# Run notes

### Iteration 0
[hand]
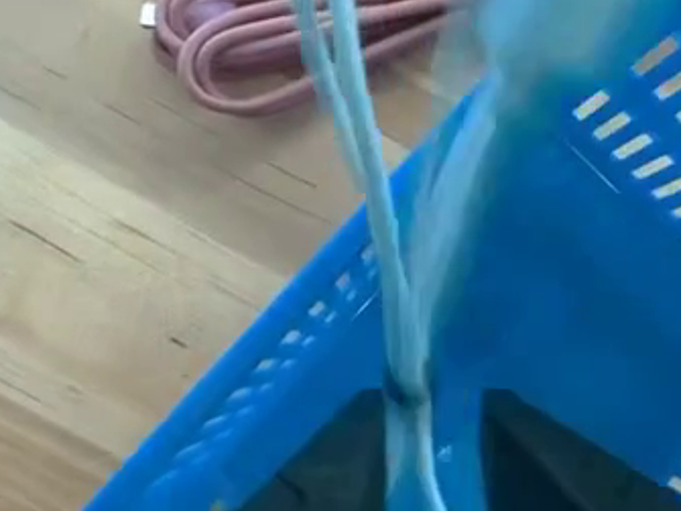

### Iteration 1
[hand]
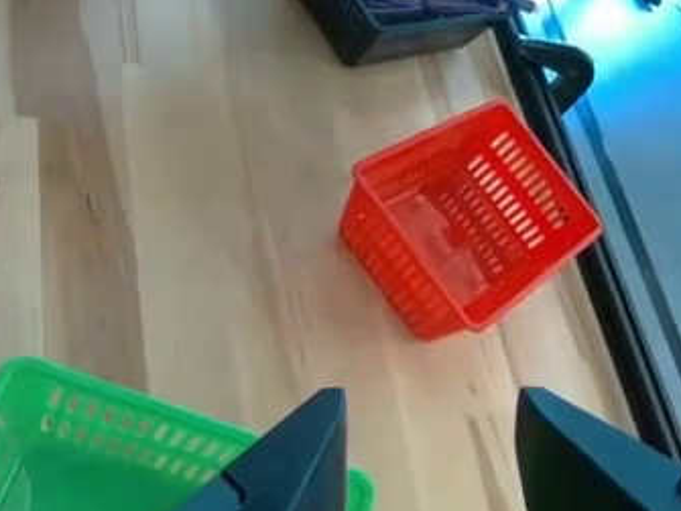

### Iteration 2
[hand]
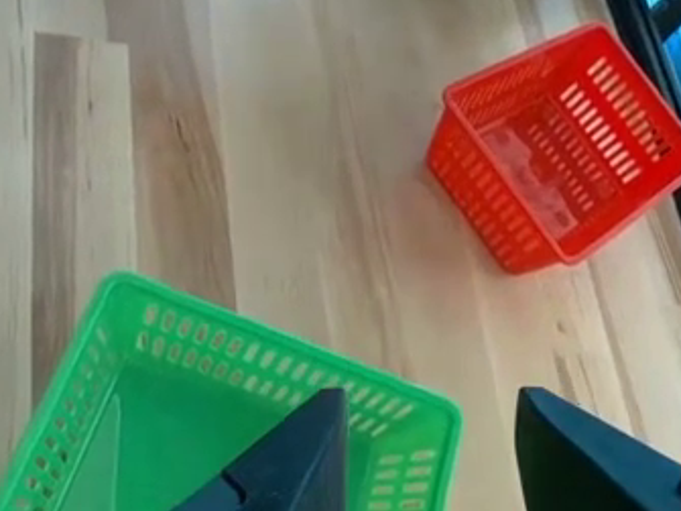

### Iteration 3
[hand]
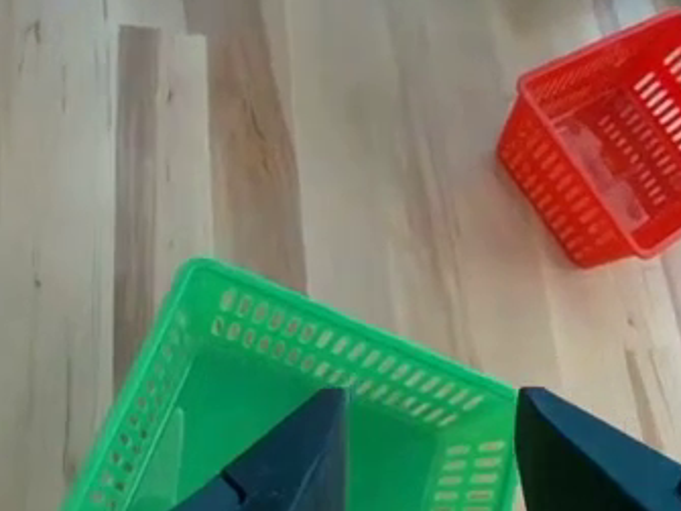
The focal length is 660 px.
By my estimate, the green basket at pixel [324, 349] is 28 centimetres from the camera.
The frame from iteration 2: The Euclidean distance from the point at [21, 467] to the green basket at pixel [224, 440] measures 10 centimetres.
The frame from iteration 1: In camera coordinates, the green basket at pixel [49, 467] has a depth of 27 centimetres.
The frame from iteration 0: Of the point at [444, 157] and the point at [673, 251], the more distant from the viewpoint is the point at [673, 251].
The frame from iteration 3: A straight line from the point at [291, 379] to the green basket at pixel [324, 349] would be 3 centimetres long.
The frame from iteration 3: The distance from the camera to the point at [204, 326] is 28 centimetres.
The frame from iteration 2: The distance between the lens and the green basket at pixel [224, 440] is 29 centimetres.
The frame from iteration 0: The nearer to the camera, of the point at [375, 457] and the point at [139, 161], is the point at [375, 457].
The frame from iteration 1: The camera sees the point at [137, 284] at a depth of 33 centimetres.
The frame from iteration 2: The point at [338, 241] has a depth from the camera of 35 centimetres.
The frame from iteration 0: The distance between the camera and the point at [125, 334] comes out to 17 centimetres.
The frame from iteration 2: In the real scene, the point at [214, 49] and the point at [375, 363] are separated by 19 centimetres, point to point.
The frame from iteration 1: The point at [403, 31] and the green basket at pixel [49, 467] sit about 34 centimetres from each other.
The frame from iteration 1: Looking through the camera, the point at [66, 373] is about 25 centimetres away.
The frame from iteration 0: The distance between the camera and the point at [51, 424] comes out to 16 centimetres.
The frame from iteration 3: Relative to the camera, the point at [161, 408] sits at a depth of 26 centimetres.
